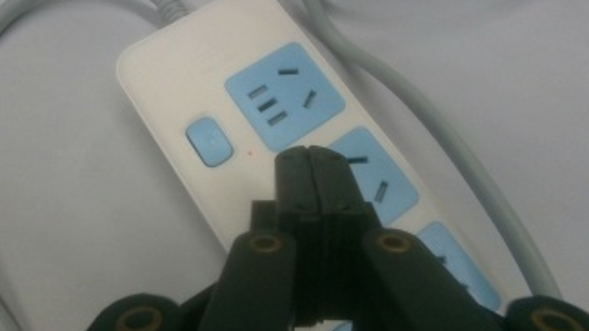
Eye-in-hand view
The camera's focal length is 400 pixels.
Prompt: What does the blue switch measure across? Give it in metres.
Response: 0.012 meters wide.

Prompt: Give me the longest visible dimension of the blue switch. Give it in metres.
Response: It's 0.018 meters long.

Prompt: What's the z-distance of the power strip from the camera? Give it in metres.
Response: The camera is 0.146 meters from the power strip.

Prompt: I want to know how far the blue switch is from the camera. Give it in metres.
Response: About 0.140 meters.

